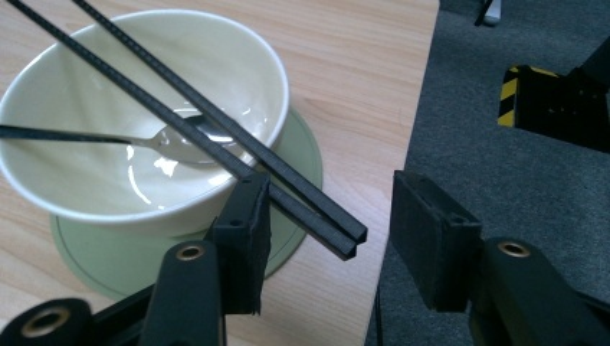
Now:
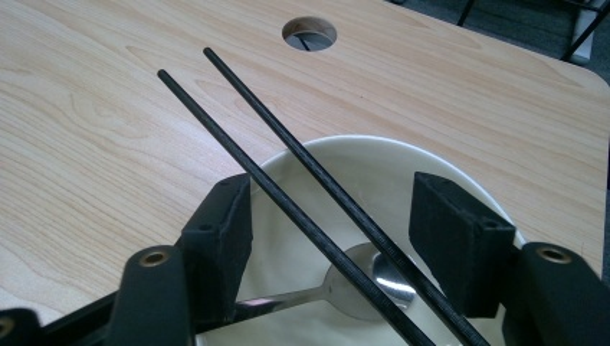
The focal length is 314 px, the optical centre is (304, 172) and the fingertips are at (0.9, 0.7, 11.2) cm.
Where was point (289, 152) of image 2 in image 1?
[97, 24]
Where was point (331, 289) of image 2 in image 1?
[161, 143]
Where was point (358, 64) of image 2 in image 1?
out of view
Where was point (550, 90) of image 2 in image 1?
[390, 3]
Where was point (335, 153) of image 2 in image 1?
[148, 30]
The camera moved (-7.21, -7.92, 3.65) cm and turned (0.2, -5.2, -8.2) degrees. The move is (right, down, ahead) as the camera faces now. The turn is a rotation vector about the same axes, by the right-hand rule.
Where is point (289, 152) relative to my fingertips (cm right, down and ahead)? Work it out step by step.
Match in image 1: (97, 24)
Lens distortion: small
Without the rotation = (97, 24) rotated by (-0.2, 5.2, 8.2) degrees = (157, 8)
Shift in y = 8 - 152 = -144 px
Pixels from centre = 8 - 172 = -164 px
Depth = (focal length × move down - pixels from centre × move ahead) / shift = (314 × (-7.92) - (-164) × 3.65) / (-144) = (-2486.88 - (-598.6)) / (-144) = -1888.28 / (-144) = 13.1 cm
Right of the camera = (x - centre x) × depth / focal length = (289 - 304) × 13.1 / 314 = -0.6 cm
Down from the camera = (y - centre y) × depth / focal length = (152 - 172) × 13.1 / 314 = -0.8 cm
Offset = (right, down, depth) - fingertips = (-0.6, -0.8, 13.1) - (0.9, 0.7, 11.2) = (-1.5, -1.5, 1.9) cm
Between the fingers? no
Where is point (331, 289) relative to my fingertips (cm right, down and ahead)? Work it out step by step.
Match in image 1: (161, 143)
Lens distortion: small
Without the rotation = (161, 143) rotated by (-0.2, 5.2, 8.2) degrees = (199, 128)
Shift in y = 128 - 289 = -161 px
Pixels from centre = 128 - 172 = -44 px
Depth = (focal length × move down - pixels from centre × move ahead) / shift = (314 × (-7.92) - (-44) × 3.65) / (-161) = (-2486.88 - (-160.6)) / (-161) = -2326.28 / (-161) = 14.4 cm
Right of the camera = (x - centre x) × depth / focal length = (331 - 304) × 14.4 / 314 = 1.2 cm
Down from the camera = (y - centre y) × depth / focal length = (289 - 172) × 14.4 / 314 = 5.4 cm
Offset = (right, down, depth) - fingertips = (1.2, 5.4, 14.4) - (0.9, 0.7, 11.2) = (0.3, 4.7, 3.2) cm
Between the fingers? no
